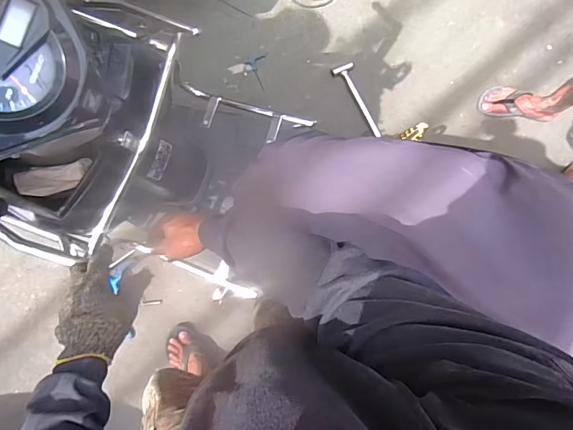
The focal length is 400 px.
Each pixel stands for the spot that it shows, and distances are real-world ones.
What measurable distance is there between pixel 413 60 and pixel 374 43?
14.5 cm

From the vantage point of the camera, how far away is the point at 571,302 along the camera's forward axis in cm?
50.5

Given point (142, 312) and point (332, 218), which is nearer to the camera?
point (332, 218)

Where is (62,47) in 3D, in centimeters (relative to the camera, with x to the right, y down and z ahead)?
(-20.1, -15.0, 33.9)

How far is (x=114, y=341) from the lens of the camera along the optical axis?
516 millimetres

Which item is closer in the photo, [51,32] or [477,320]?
[477,320]

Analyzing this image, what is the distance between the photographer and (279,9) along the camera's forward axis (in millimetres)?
1365

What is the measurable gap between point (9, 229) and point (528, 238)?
2.575 feet

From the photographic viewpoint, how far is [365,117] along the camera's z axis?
1.348 metres

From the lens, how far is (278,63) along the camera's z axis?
53.35 inches

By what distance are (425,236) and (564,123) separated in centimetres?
119.7

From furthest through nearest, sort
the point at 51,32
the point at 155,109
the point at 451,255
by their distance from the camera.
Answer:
1. the point at 155,109
2. the point at 451,255
3. the point at 51,32

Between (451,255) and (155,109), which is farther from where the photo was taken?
(155,109)

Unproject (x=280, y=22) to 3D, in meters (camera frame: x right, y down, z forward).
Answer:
(-0.022, -0.679, 1.360)

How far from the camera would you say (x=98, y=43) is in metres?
0.559

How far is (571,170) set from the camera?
1.351 meters

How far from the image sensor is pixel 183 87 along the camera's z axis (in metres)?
1.016

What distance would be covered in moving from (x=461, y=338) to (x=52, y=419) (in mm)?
402

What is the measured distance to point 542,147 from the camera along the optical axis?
4.547 ft

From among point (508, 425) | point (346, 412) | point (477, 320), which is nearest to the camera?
point (508, 425)

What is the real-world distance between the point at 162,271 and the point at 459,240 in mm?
984

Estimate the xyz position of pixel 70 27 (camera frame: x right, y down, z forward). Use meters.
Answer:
(-0.196, -0.169, 0.341)

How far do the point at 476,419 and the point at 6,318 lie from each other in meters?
1.441
